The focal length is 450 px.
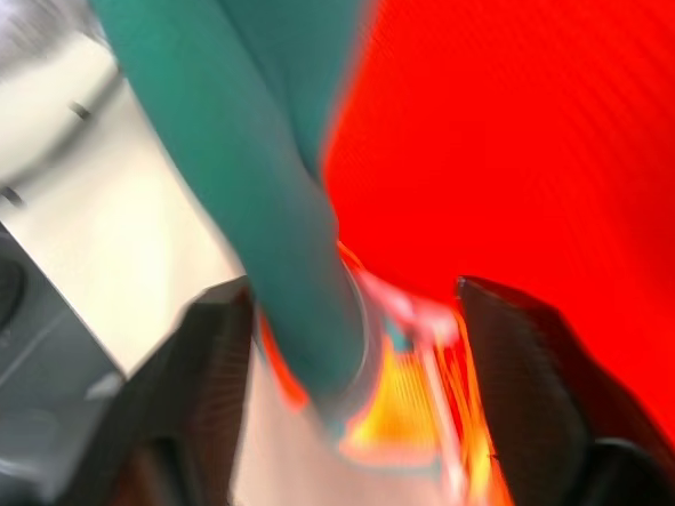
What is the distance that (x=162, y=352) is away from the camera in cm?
7.0

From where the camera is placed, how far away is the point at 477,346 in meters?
0.095

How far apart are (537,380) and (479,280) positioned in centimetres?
3.6

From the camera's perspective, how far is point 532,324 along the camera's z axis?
2.80 inches

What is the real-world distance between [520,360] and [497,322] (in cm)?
1.2

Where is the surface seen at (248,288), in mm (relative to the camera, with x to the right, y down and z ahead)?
(-18, 7, 90)

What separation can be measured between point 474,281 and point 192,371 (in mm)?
62

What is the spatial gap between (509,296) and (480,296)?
0.036 feet

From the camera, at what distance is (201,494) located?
64 millimetres

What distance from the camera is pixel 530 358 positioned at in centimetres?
6.9

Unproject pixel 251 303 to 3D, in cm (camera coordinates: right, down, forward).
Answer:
(-1.7, 1.0, 9.0)

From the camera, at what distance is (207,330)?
7.4 cm

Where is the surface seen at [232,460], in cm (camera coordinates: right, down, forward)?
(-1.8, 3.6, 7.7)

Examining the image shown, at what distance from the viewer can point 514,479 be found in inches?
2.94

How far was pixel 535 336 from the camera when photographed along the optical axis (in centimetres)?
6.9

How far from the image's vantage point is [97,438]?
6.0cm
